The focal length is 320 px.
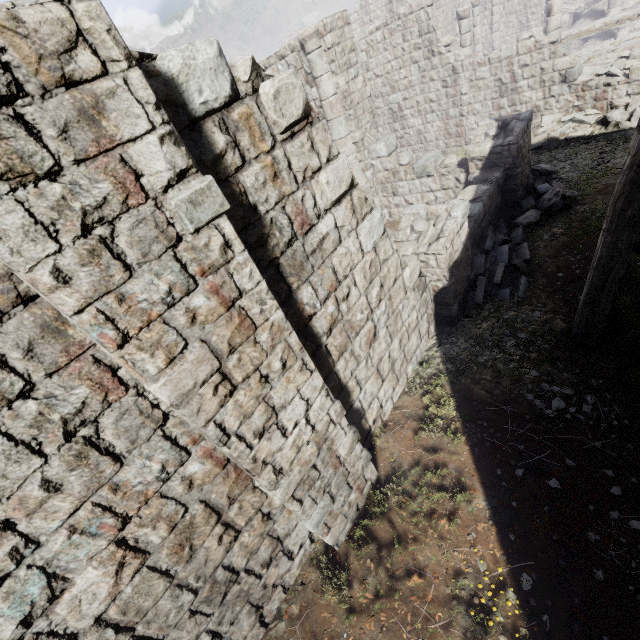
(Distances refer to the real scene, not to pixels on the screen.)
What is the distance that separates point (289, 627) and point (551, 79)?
1779 centimetres

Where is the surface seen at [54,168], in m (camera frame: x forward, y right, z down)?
(1.75, -1.45, -0.83)

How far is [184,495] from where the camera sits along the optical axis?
3150mm

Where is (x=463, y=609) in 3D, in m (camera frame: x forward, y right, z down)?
(3.86, 1.73, 3.50)

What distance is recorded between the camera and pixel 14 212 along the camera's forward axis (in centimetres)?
166

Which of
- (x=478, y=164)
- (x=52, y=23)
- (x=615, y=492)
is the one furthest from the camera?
(x=478, y=164)

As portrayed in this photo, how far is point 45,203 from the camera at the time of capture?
5.73ft

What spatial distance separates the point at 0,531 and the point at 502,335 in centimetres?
748

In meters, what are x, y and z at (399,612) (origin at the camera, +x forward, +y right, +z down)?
(4.04, 1.00, 3.70)

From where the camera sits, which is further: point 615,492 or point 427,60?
point 427,60

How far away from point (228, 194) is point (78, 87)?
4.30 ft

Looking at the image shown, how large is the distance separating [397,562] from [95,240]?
17.1 feet

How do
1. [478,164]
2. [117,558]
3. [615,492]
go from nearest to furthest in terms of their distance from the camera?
1. [117,558]
2. [615,492]
3. [478,164]

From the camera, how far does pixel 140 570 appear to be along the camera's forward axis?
294 cm

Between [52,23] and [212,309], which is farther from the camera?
[212,309]

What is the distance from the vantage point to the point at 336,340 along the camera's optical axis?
462 cm

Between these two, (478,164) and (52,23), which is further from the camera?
(478,164)

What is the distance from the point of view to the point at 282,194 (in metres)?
3.46

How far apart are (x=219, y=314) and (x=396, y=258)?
3.75m

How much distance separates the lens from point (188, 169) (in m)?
2.29

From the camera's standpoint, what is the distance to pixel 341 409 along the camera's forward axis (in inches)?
166

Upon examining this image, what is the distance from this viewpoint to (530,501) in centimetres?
438

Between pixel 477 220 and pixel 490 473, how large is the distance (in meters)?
6.08
